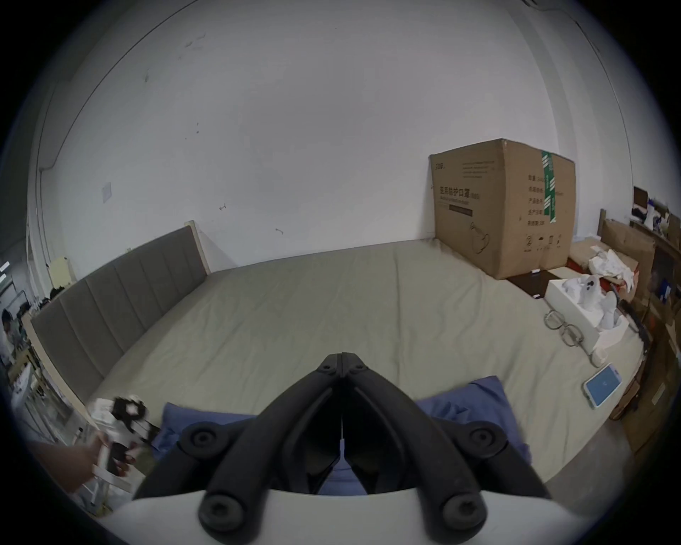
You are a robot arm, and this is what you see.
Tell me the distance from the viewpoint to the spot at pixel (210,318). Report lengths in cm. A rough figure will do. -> 65 centimetres
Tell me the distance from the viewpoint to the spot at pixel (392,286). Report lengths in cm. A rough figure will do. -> 67 centimetres
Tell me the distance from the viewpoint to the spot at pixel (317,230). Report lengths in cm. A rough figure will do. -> 113 centimetres
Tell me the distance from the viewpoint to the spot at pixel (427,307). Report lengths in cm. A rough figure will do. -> 53 centimetres
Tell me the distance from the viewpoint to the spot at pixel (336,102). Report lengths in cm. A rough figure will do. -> 83 centimetres
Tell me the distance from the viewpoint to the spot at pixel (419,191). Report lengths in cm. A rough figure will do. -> 104 centimetres
